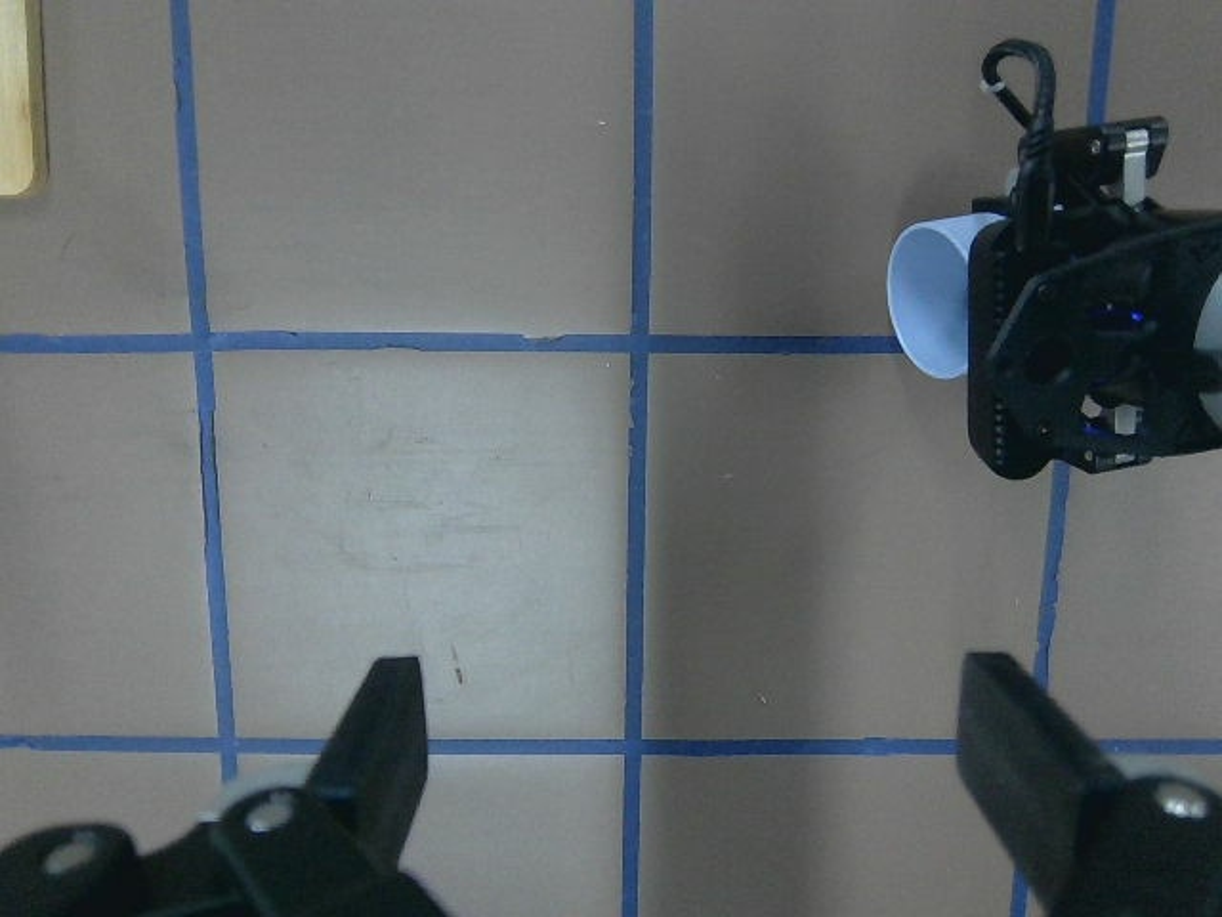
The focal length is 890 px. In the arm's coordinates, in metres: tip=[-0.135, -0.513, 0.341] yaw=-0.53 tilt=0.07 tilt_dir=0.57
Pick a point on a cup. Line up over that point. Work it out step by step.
Cup: at (927, 268)
Spot straight below the gripper: (643, 436)
Gap right in the image ≈ 0.145 m
Gap up in the image ≈ 0.089 m
Image right, in the arm's axes = (cos(yaw), sin(yaw)) = (cos(-0.53), sin(-0.53)) = (0.863, -0.506)
Image up, in the arm's axes = (-sin(yaw), cos(yaw)) = (0.506, 0.863)
Move = gap right × image right + gap up × image up = 0.145 × (0.863, -0.506) + 0.089 × (0.506, 0.863) = (0.170, 0.003) m
Target = tip + move = (-0.135, -0.513) + (0.170, 0.003) = (0.035, -0.510) m
Distance to move = √(0.170² + 0.003²) = 0.170 m
Lined up already (within 0.02 m)? 0.170 ≥ 0.02, so no
